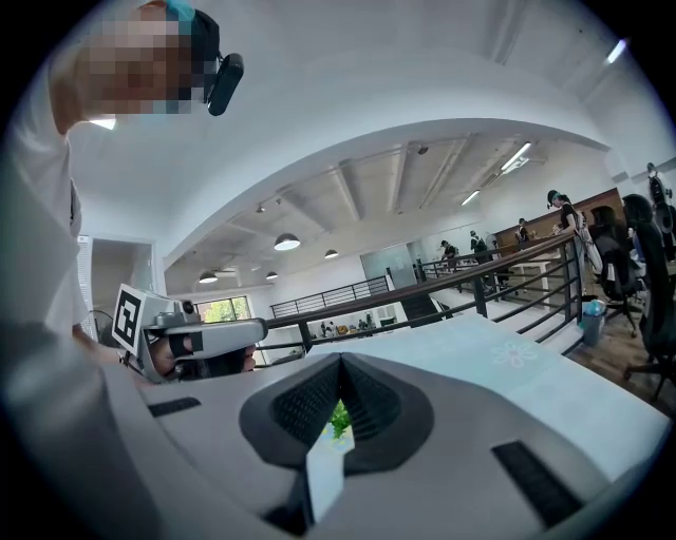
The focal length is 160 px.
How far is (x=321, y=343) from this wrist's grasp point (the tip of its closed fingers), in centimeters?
114.6

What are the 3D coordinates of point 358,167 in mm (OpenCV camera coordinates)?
(449, -2520, 3450)

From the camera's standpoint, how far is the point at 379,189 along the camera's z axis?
15.327ft

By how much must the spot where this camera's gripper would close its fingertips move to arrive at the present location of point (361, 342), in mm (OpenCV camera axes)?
(139, 379, 810)

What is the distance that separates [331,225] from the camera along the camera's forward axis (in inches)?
243.47

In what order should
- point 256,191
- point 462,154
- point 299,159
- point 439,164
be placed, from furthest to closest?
point 439,164 → point 462,154 → point 256,191 → point 299,159

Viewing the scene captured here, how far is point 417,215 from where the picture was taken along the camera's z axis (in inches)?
244.36

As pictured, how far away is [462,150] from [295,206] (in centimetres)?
462.6

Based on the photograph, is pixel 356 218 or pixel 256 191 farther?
pixel 356 218

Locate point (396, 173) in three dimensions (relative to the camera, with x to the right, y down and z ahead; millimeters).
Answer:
(1516, -2624, 3762)

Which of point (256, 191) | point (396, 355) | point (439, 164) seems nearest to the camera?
point (396, 355)

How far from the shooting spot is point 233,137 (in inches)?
53.23

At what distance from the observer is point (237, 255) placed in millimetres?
5219

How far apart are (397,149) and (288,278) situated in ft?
20.916

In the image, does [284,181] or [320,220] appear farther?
[320,220]

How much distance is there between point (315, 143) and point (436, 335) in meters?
1.618

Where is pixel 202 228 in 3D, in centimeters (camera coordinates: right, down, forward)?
(-166.3, -51.8, 154.3)

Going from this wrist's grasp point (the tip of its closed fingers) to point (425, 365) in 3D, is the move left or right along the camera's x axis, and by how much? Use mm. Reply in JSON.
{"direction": "right", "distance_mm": 326}

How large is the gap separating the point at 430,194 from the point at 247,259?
7.286 meters

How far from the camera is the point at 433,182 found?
174.14 inches

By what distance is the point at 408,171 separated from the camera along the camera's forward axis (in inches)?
150.00

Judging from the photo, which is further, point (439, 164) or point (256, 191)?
point (439, 164)

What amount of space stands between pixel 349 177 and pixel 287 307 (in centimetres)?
600.7

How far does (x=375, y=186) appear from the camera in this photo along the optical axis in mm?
4463

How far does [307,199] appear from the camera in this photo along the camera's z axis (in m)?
4.354

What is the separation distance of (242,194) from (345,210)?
15.291 feet

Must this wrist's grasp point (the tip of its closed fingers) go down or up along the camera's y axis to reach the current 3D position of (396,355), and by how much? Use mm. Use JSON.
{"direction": "down", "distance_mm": 327}
